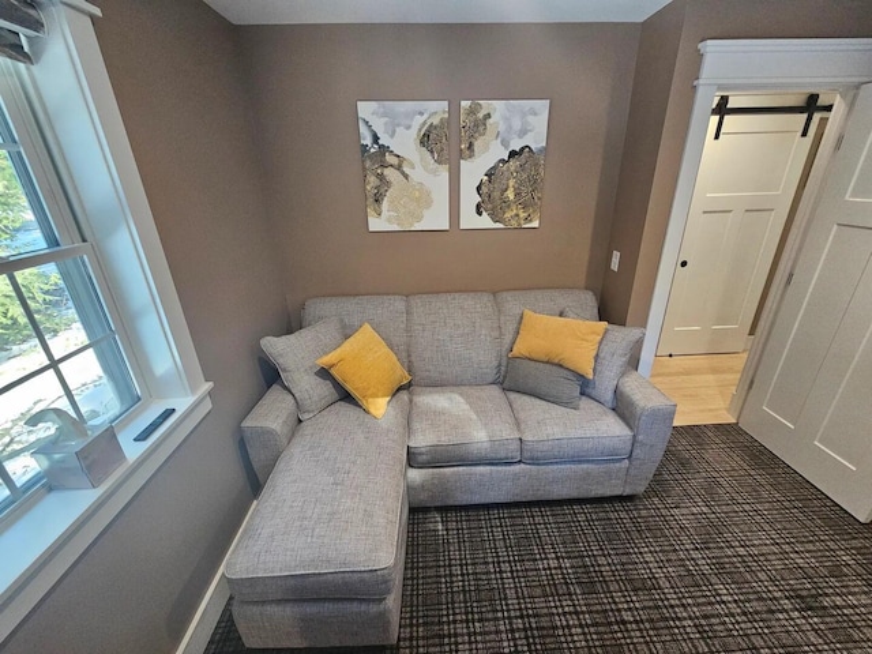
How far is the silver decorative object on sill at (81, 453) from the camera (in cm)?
96.2
